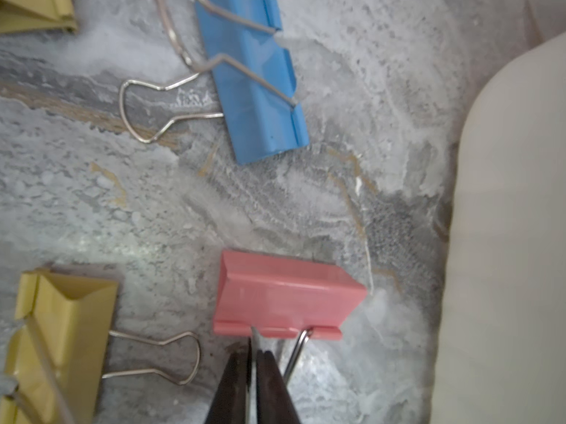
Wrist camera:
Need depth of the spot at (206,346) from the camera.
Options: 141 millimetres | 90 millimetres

90 millimetres

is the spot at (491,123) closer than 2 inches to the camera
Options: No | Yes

No

